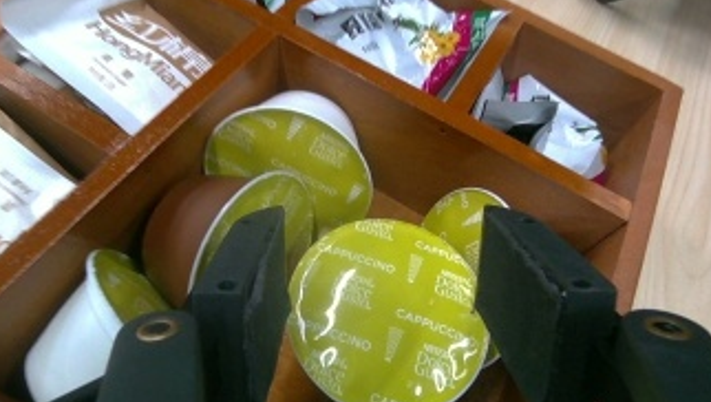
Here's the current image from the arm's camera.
> Distance of the green-lidded cappuccino capsule at (389, 319) from the lens, in m? Tell me briefly.
The distance between the lens and the green-lidded cappuccino capsule at (389, 319) is 0.121 meters.
> i need the depth for the spot at (54, 350)
Report lengths in m. Tell me briefly.
The camera is separated from the spot at (54, 350) by 0.101 meters.
> I'd like the distance from the camera to the spot at (292, 199). Report lengths in m. Tell me briefly.
The distance between the lens and the spot at (292, 199) is 0.139 meters.
